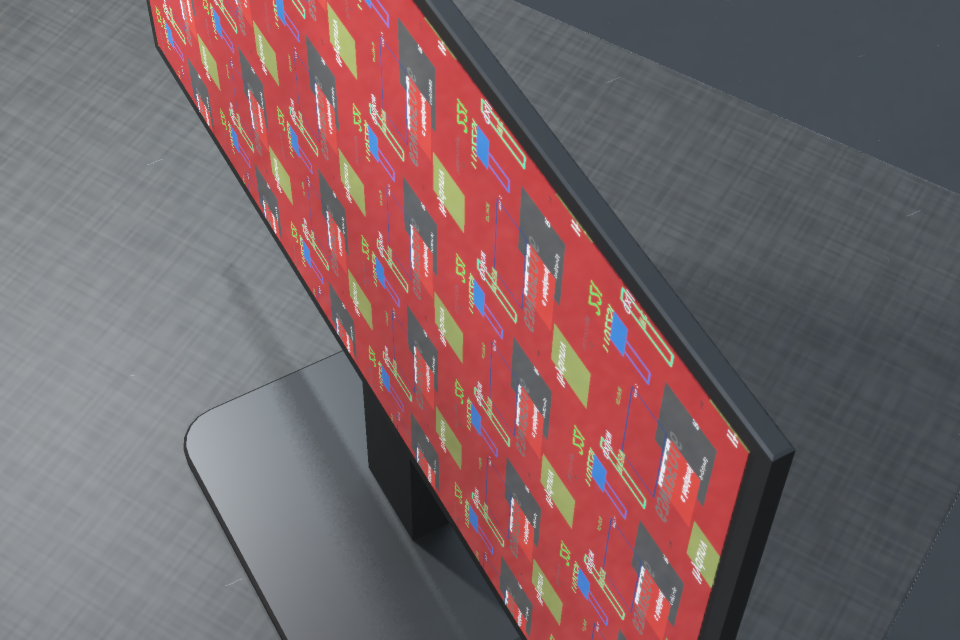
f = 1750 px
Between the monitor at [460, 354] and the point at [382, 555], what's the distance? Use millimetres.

299 mm.

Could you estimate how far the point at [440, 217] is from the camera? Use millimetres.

669 mm.

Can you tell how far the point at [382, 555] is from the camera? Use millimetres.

990 mm.

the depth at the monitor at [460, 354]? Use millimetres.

720 mm.

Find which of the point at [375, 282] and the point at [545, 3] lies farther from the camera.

The point at [545, 3].

